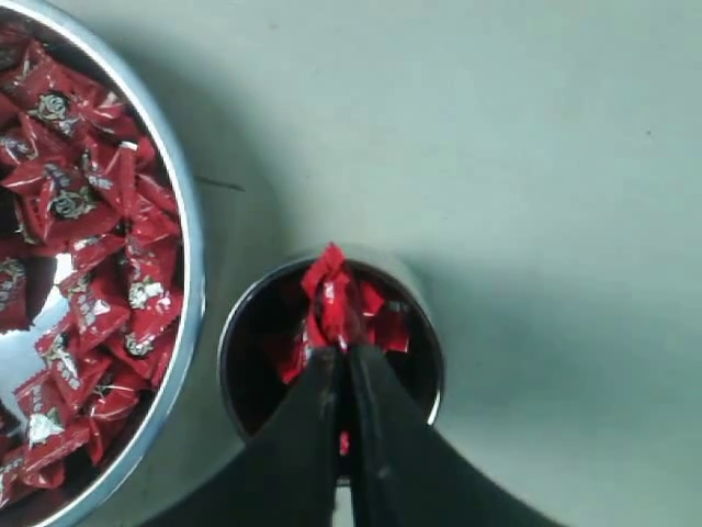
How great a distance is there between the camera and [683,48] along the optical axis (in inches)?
8.83

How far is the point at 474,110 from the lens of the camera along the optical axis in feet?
0.760

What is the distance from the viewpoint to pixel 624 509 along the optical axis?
225 millimetres

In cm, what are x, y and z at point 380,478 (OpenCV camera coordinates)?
(0.4, 3.0, 6.9)

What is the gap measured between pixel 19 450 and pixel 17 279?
0.236 feet

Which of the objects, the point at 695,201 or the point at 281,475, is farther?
the point at 695,201

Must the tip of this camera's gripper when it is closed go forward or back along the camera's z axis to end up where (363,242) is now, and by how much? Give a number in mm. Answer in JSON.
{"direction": "forward", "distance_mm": 115}

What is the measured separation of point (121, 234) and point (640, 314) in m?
0.218

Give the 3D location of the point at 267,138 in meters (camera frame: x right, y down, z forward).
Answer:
(-0.037, -0.045, 0.240)

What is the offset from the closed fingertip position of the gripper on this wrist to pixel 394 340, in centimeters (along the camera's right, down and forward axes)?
(1.4, -0.2, 4.0)

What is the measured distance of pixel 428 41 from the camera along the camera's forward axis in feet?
0.767

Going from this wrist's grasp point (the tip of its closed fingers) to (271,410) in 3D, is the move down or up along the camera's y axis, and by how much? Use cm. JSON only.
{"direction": "down", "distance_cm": 2.1}

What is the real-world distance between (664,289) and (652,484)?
0.264 feet

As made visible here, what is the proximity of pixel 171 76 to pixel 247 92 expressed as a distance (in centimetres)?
3.5

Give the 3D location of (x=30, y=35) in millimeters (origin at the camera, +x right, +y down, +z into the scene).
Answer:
(-132, -85, 225)

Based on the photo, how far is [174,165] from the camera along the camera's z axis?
203mm

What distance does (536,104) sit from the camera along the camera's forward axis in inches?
9.03

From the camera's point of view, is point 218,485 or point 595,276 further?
point 595,276

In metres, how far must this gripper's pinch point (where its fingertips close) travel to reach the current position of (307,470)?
0.050

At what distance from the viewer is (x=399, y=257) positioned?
0.767 ft

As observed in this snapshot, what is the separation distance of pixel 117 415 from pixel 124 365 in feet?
0.069

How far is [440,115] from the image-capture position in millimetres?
233

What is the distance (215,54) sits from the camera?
24.2cm

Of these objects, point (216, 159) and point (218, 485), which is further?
point (216, 159)

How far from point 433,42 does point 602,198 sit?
0.318 feet
